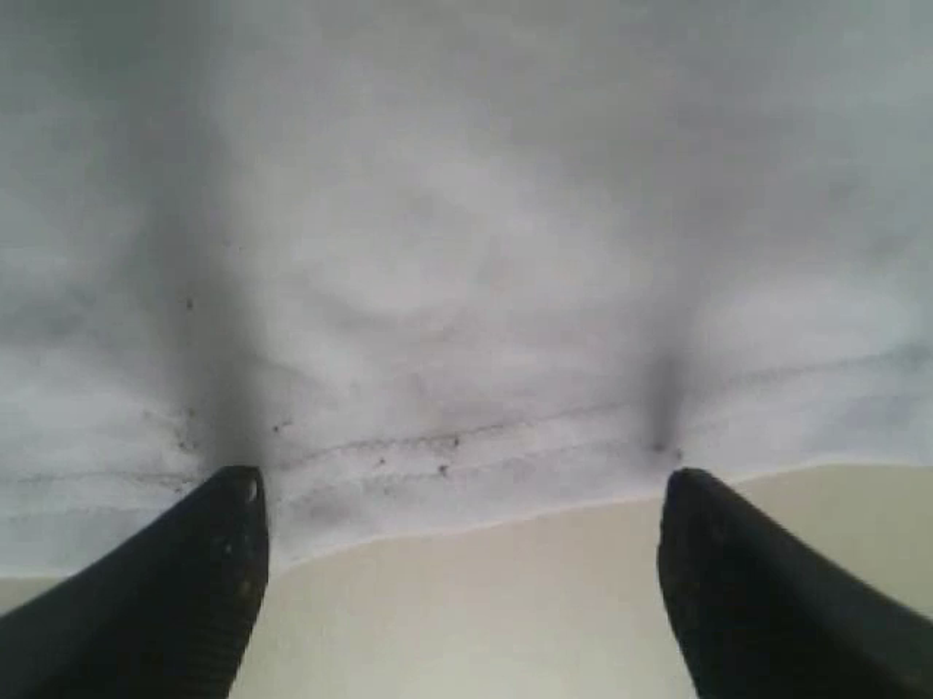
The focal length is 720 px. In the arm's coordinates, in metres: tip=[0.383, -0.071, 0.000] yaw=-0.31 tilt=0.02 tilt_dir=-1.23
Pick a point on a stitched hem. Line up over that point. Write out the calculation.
Stitched hem: pixel (439, 466)
Spot straight below the gripper: (459, 449)
Error right in the picture ≈ -0.004 m
Error up in the picture ≈ -0.004 m
Picture right, in the arm's axes = (cos(yaw), sin(yaw)) = (cos(-0.31), sin(-0.31)) = (0.952, -0.305)
Picture up, in the arm's axes = (-sin(yaw), cos(yaw)) = (0.305, 0.952)
Move = error right × picture right + error up × picture up = -0.004 × (0.952, -0.305) + (-0.004) × (0.305, 0.952) = (-0.005, -0.003) m
Target = tip + move = (0.383, -0.071) + (-0.005, -0.003) = (0.378, -0.074) m
Length of the move = √((-0.005)² + (-0.003)²) = 0.006 m
Already lined up (within 0.02 m)? 0.006 < 0.02, so yes
